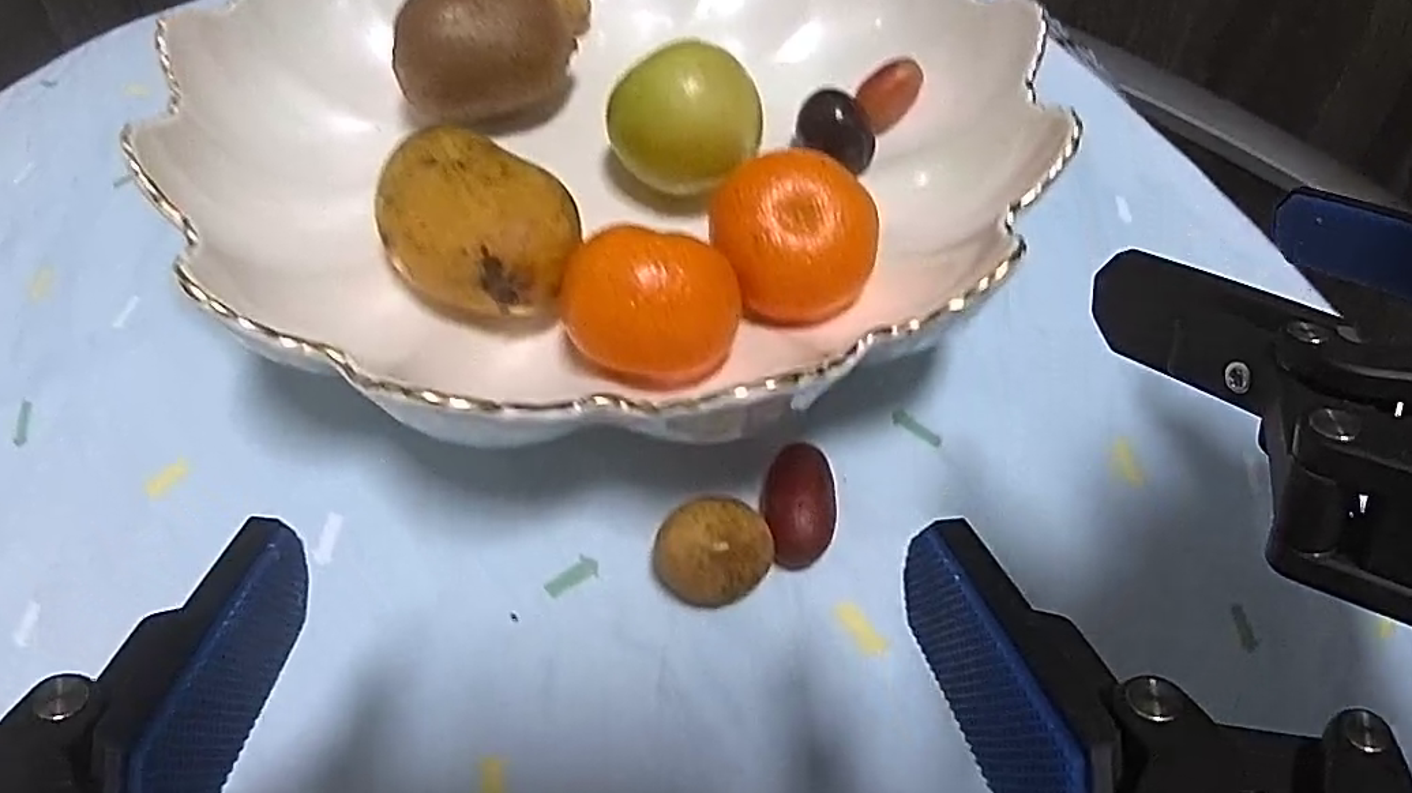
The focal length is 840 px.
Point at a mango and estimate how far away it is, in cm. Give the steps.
Position in the image: (474, 222)
Endpoints: (435, 310), (513, 154)
Size in pixels = sqrt((513 - 435)**2 + (310 - 154)**2) = 174 px
Physical size ~ 4.8 cm
Depth = focal length * physical size / size in pixels = 840 * 4.8 / 174 = 23.2 cm
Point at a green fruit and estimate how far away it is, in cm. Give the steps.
Position in the image: (683, 117)
Endpoints: (624, 172), (742, 65)
Size in pixels = sqrt((742 - 624)**2 + (172 - 65)**2) = 159 px
Physical size ~ 4.8 cm
Depth = focal length * physical size / size in pixels = 840 * 4.8 / 159 = 25.4 cm
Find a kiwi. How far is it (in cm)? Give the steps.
Position in the image: (479, 52)
Endpoints: (393, 43), (571, 63)
Size in pixels = sqrt((571 - 393)**2 + (63 - 43)**2) = 179 px
Physical size ~ 6.0 cm
Depth = focal length * physical size / size in pixels = 840 * 6.0 / 179 = 28.2 cm
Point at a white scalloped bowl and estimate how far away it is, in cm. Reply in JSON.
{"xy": [288, 138], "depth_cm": 27.1}
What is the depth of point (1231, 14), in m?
0.353
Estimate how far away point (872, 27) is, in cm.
29.2
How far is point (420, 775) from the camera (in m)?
0.164
